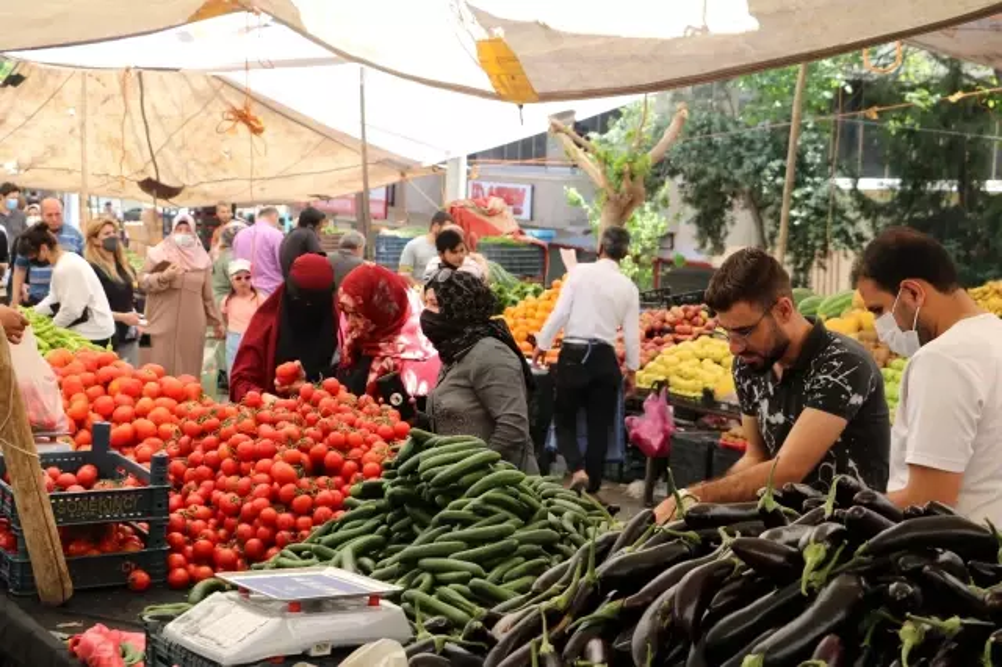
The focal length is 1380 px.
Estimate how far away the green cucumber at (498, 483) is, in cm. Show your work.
Endpoints: (464, 493), (525, 475)
Physical size ≈ 19.9 cm
Apparent size = √((525 − 464)² + (493 − 475)²) = 64 px
Depth = focal length × physical size ÷ apparent size = 1380 × 19.9 ÷ 64 = 429.1 cm
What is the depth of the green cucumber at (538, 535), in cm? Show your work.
Endpoints: (512, 536), (560, 536)
Physical size ≈ 14.3 cm
Apparent size = 560 − 512 = 48 px
Depth = focal length × physical size ÷ apparent size = 1380 × 14.3 ÷ 48 = 411.1 cm
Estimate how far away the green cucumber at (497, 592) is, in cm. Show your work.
Endpoints: (471, 579), (517, 596)
Physical size ≈ 13.6 cm
Apparent size = √((517 − 471)² + (596 − 579)²) = 49 px
Depth = focal length × physical size ÷ apparent size = 1380 × 13.6 ÷ 49 = 383.0 cm
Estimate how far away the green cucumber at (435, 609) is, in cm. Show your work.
Endpoints: (400, 597), (467, 622)
Physical size ≈ 19.4 cm
Apparent size = √((467 − 400)² + (622 − 597)²) = 72 px
Depth = focal length × physical size ÷ apparent size = 1380 × 19.4 ÷ 72 = 371.8 cm
